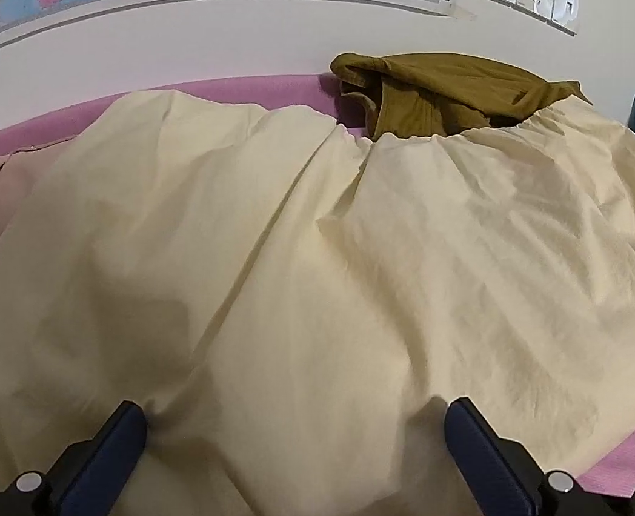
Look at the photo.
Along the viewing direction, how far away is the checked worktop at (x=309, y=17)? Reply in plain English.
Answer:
I don't see the checked worktop anywhere in the frame.
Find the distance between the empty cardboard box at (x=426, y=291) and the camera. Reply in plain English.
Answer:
I don't see an empty cardboard box.
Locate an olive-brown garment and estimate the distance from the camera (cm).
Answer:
(x=450, y=89), 31.1 cm
